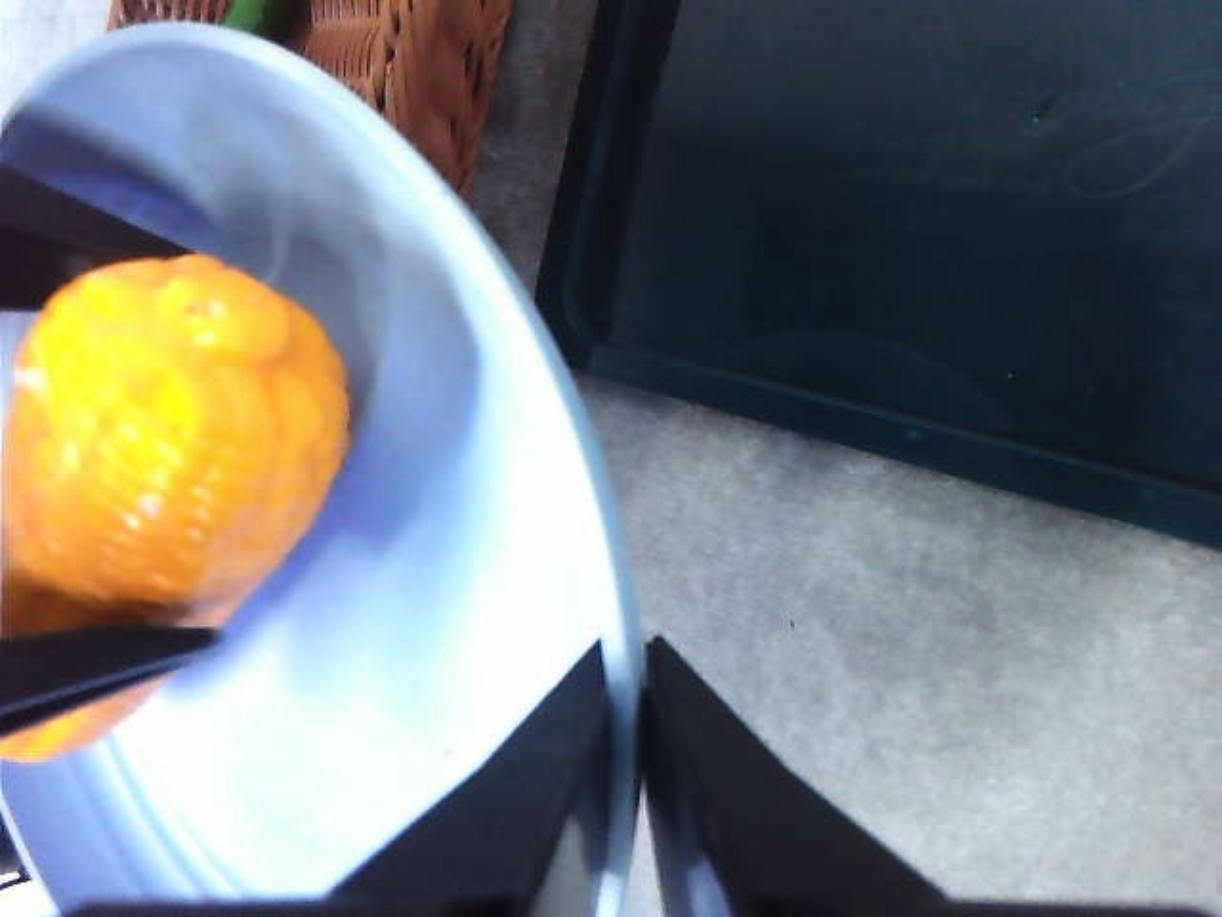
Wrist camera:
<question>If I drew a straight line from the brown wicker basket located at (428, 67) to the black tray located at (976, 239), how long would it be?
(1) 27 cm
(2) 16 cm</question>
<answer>2</answer>
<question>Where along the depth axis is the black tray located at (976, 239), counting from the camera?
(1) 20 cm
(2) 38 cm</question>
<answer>1</answer>
